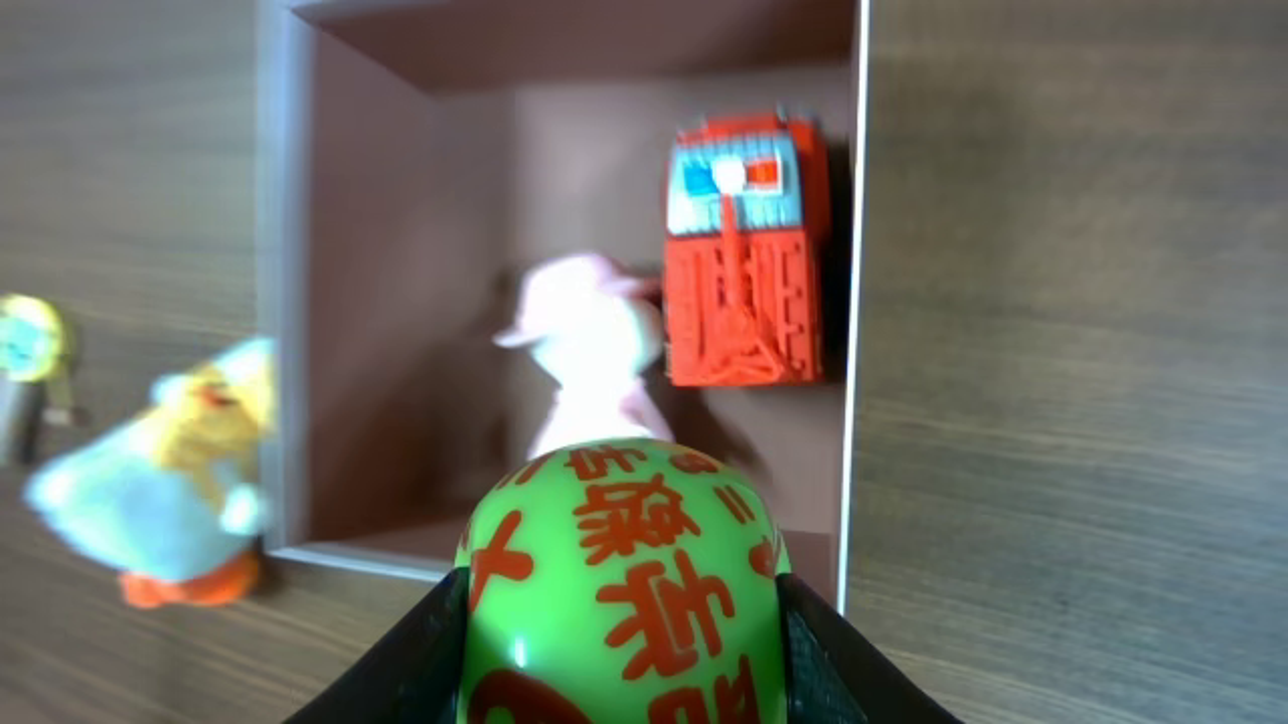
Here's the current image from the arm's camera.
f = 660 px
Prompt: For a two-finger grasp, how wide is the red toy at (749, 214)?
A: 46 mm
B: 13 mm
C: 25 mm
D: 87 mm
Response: A

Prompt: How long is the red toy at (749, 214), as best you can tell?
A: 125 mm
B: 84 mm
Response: B

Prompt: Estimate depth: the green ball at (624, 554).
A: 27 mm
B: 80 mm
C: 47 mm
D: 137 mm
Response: B

